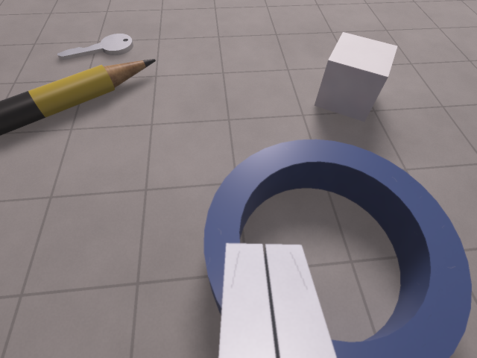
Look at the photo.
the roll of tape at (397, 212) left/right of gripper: right
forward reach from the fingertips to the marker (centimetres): 10
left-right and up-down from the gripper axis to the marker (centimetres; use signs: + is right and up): -12, 4
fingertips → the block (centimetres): 13
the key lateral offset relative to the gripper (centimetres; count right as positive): -11
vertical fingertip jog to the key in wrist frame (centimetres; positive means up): 7
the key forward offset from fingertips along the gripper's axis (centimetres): 17
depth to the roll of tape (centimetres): 13
